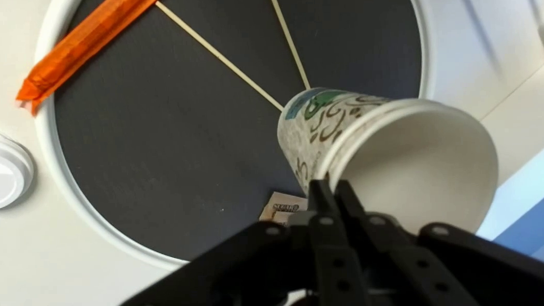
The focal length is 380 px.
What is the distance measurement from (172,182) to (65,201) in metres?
0.122

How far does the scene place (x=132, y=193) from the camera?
42.3cm

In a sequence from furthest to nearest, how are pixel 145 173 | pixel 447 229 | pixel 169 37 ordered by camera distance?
pixel 145 173
pixel 169 37
pixel 447 229

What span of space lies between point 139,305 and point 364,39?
16.03 inches

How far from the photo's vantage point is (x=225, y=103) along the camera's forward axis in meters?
0.412

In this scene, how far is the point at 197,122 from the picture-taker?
41.1cm

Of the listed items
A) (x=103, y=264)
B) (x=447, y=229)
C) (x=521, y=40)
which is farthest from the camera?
(x=521, y=40)

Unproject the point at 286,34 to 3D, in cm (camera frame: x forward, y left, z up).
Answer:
(39.8, -1.5, 12.2)

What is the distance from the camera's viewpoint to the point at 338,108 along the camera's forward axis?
0.671ft

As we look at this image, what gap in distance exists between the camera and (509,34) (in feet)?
1.703

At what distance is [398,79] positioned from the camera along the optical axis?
476mm

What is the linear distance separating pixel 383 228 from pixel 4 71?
1.216 ft

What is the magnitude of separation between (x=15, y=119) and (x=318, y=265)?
0.381 meters

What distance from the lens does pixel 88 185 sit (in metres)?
0.401

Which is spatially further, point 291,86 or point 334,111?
point 291,86

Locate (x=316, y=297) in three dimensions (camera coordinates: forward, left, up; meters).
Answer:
(0.087, -0.010, -0.034)

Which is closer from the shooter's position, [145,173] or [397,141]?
[397,141]

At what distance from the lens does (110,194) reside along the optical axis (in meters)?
0.415

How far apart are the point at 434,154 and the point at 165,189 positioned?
0.309 metres

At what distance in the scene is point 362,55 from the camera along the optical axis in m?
0.443

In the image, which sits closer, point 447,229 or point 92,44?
point 447,229

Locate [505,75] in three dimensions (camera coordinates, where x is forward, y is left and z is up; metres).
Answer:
(0.551, -0.328, 0.108)

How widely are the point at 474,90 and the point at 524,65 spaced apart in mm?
81
